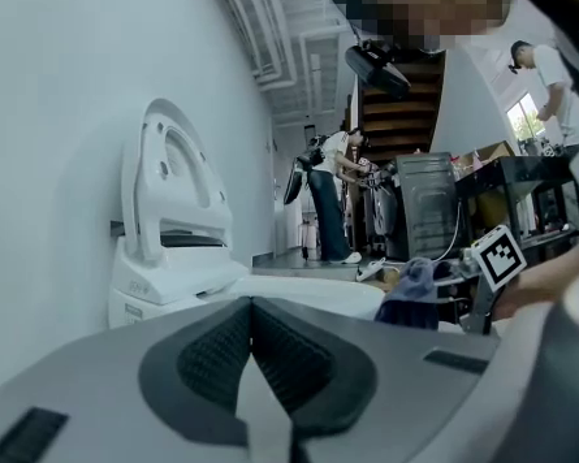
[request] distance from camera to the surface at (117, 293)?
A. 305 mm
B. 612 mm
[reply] A.
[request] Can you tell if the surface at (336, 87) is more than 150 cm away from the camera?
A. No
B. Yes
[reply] B.
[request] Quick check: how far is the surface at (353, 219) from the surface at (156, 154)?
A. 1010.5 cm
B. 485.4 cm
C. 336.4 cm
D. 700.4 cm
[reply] C.
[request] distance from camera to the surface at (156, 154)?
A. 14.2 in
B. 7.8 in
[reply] A.
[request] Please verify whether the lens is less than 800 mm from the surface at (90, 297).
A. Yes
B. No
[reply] A.
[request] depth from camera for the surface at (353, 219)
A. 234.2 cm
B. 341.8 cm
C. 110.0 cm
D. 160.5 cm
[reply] B.
